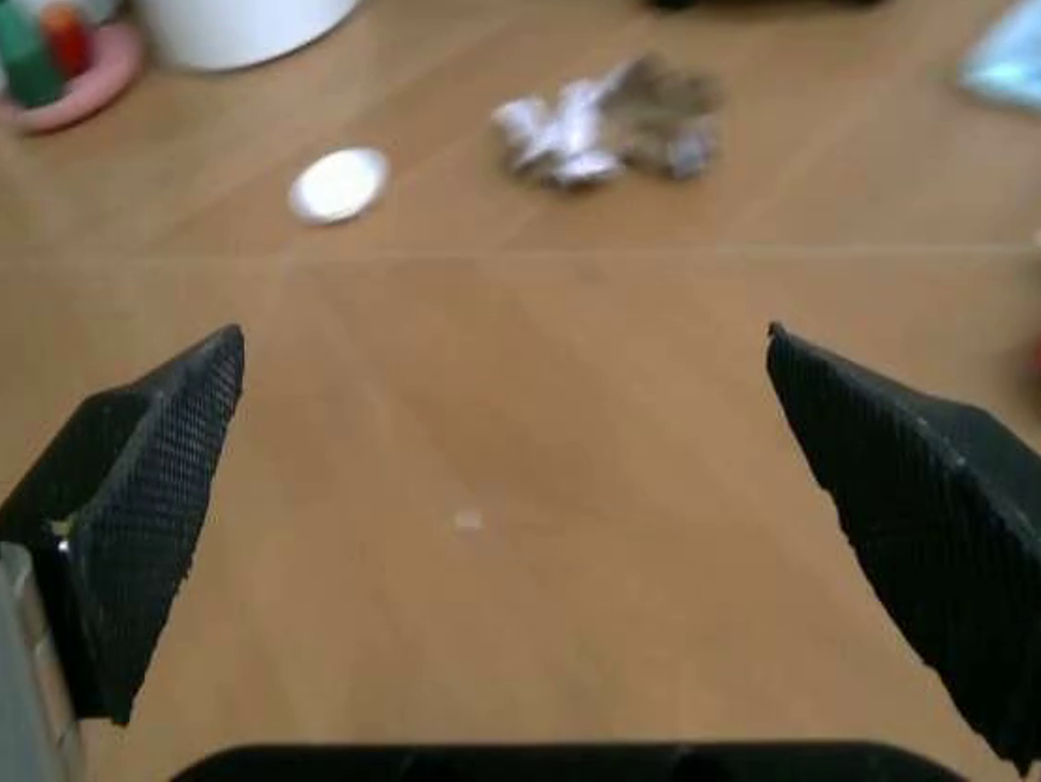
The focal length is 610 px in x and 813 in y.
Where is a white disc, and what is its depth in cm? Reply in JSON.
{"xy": [341, 183], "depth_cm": 67.2}
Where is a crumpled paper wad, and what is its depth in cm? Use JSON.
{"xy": [607, 123], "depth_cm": 60.7}
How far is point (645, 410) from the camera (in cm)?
45.7
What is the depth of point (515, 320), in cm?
52.8
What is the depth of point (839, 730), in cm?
32.3
